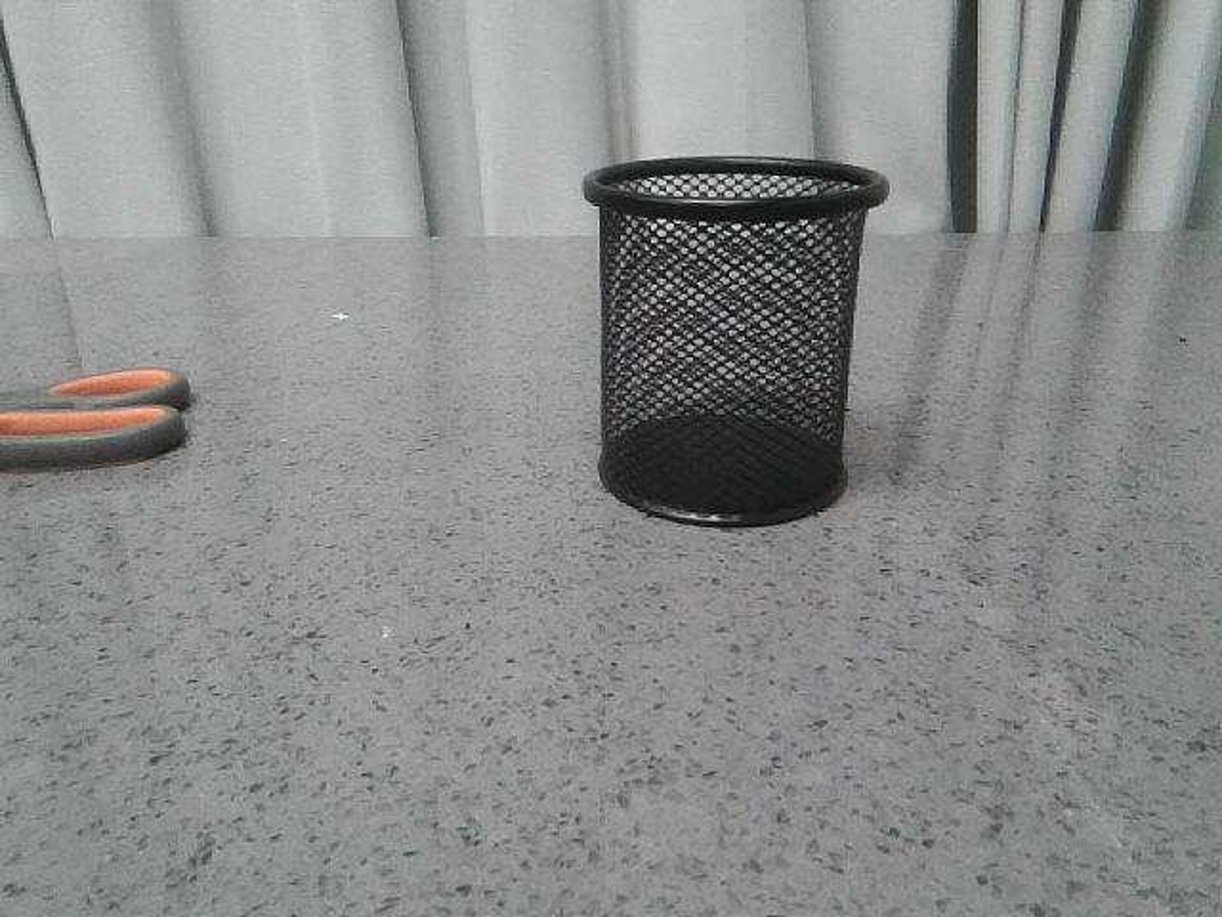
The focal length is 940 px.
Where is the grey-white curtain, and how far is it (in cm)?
(121, 119), 63.8 cm
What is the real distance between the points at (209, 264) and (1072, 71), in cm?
63.4
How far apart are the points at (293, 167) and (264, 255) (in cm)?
6.9
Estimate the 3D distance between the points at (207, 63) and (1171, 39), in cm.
67.6
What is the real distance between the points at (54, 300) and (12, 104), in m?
0.134
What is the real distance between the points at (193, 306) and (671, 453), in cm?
53.9
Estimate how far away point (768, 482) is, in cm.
27.5
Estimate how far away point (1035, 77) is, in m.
0.648
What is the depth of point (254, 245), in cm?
70.9
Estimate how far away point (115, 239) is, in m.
0.670
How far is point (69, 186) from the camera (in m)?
0.656
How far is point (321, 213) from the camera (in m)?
0.705
